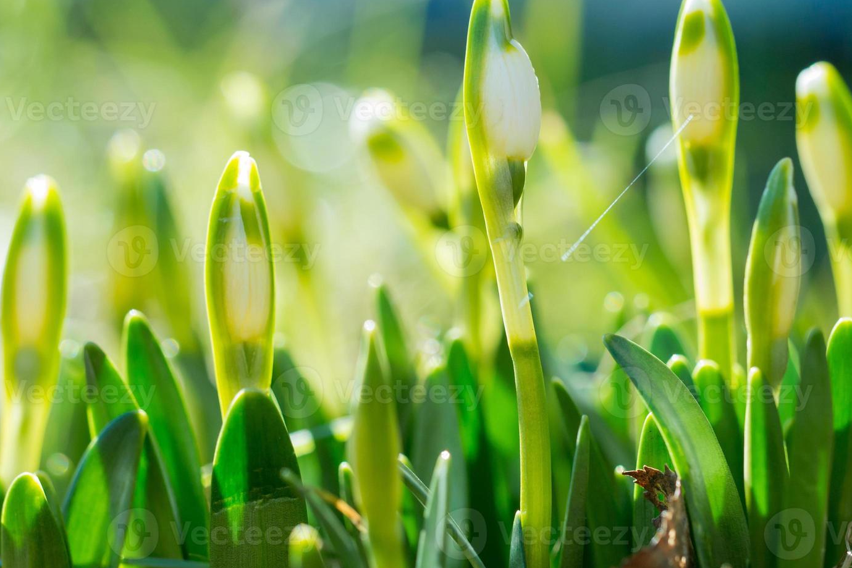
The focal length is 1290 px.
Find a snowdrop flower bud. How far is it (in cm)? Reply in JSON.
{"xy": [241, 282], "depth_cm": 24.5}
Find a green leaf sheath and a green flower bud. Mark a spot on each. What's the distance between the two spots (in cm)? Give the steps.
Green leaf sheath: at (850, 435), depth ≈ 26.6 cm
Green flower bud: at (32, 322), depth ≈ 28.4 cm
Gap in the image plane ≈ 17.6 cm
Depth gap = 28.4 - 26.6 = 1.8 cm
Straight-line distance = √(gap in the image plane² + depth gap²) = √(17.6² + 1.8²) = 17.7 cm
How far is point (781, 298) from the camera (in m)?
0.266
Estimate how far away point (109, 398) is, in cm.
26.4
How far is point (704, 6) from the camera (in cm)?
25.9
